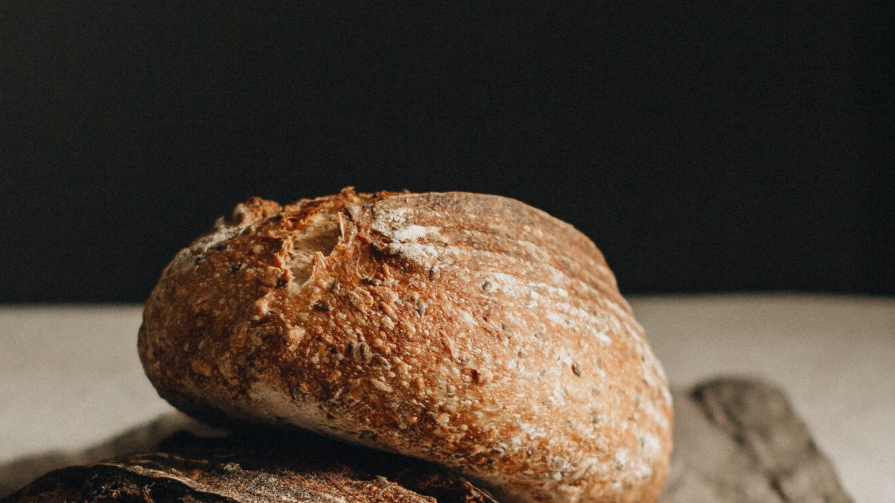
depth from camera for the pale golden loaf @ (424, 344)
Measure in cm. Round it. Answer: 72 cm.
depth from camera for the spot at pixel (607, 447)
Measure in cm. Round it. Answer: 78 cm.
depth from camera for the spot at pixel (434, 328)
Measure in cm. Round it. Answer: 73 cm.
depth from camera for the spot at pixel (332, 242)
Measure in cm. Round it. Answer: 75 cm.
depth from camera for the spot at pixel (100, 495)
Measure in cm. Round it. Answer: 74 cm.
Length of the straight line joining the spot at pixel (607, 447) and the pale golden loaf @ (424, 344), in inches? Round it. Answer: 4 in.
